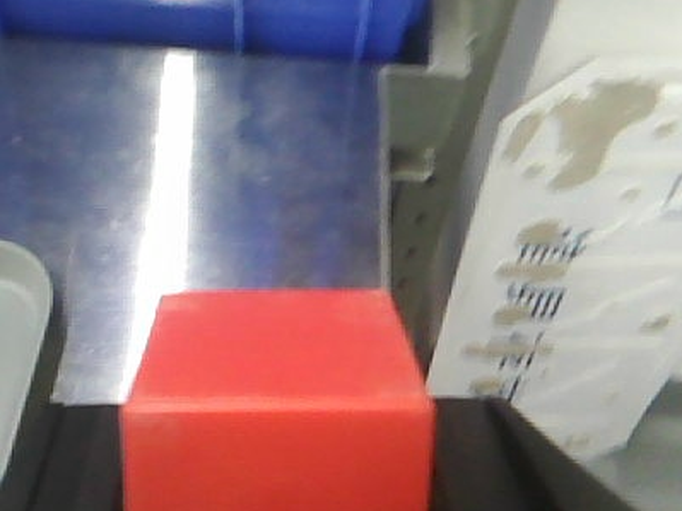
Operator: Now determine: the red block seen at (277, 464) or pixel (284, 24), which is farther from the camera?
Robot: pixel (284, 24)
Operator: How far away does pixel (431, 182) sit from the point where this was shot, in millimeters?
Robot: 678 mm
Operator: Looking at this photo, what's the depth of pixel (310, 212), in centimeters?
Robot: 37.5 cm
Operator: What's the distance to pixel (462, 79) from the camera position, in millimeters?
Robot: 444 mm
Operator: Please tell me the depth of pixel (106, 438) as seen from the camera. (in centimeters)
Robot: 10.7 cm
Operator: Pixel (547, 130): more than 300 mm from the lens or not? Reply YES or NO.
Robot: YES
